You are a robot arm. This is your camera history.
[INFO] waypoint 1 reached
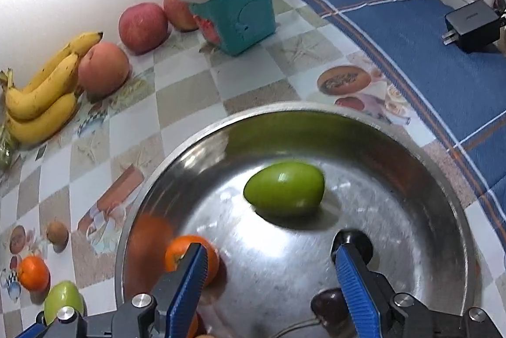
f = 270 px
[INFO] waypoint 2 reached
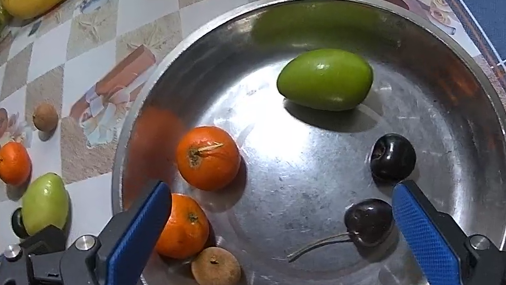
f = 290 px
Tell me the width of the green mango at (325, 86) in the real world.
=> 3.5 centimeters
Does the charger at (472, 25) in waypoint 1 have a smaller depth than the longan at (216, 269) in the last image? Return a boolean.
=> false
